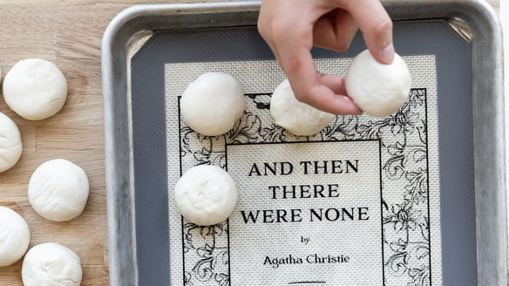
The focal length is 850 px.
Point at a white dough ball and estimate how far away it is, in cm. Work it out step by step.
Position in the image: (377, 84)
Opposite edges: (348, 70), (406, 98)
Span in the image = sqrt((406 - 348)**2 + (98 - 70)**2) = 64 px
Physical span ~ 3.5 cm
Depth = focal length * physical span / span in the image = 850 * 3.5 / 64 = 46.5 cm
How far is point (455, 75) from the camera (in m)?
0.51
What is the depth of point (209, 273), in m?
0.51
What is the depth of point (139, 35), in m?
0.51
